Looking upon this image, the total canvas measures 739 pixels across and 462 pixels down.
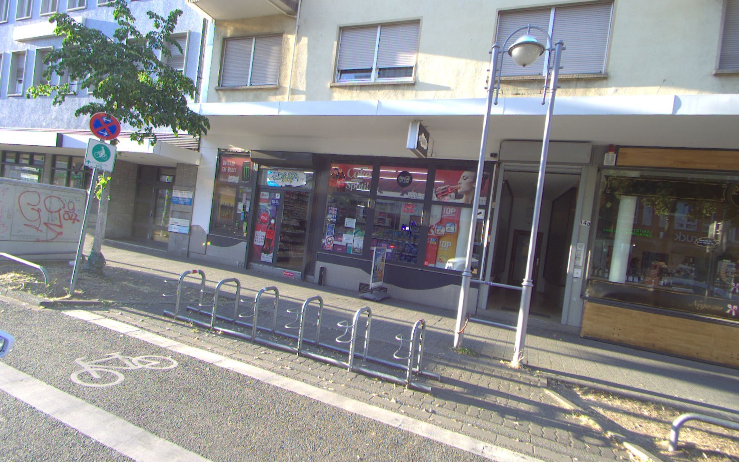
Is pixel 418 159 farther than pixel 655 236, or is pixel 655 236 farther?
pixel 655 236

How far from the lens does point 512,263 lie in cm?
1352

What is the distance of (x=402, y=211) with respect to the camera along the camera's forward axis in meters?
14.8

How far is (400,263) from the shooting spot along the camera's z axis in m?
10.2

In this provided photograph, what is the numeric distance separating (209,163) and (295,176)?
318 cm

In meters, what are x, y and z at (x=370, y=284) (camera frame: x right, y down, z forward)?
(-0.01, 1.02, 9.29)

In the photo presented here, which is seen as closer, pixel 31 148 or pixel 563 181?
pixel 563 181

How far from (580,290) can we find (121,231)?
14.5 m

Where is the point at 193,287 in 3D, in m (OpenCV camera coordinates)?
(-3.57, 0.89, 7.64)

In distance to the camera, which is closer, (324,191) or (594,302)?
(594,302)

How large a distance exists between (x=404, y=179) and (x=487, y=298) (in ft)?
10.5

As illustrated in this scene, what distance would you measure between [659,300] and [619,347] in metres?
1.09

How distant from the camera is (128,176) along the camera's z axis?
1363 centimetres

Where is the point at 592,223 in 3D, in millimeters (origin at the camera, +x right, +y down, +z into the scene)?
(4374, -334, 7515)

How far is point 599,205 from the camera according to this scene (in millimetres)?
8689

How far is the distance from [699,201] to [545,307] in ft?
13.2

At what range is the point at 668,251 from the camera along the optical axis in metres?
15.0

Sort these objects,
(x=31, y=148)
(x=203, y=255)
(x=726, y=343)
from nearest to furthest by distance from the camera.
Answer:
(x=726, y=343), (x=203, y=255), (x=31, y=148)

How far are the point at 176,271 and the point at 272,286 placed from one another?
96.5 inches

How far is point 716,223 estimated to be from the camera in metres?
14.3

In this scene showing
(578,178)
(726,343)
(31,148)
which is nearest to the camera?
(726,343)

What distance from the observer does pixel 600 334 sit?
23.9 ft

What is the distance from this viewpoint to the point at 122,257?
1038 cm
